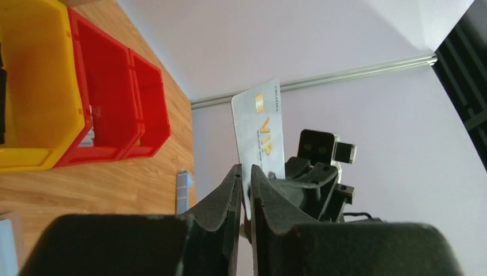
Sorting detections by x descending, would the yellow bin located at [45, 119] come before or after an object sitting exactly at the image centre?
After.
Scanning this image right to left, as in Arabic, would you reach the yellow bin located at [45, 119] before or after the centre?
After.
